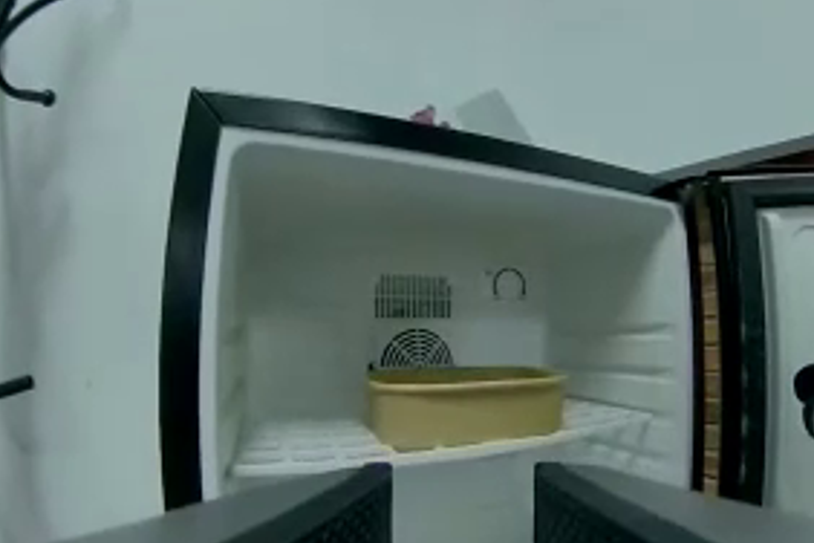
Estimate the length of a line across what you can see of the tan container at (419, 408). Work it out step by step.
Physical size ≈ 14.7 cm
Opposite edges: (370, 411), (560, 404)
Size in the image = √((560 − 370)² + (411 − 404)²) = 190 px
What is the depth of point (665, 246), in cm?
38.1
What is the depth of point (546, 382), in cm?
32.8
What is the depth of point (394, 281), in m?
0.464
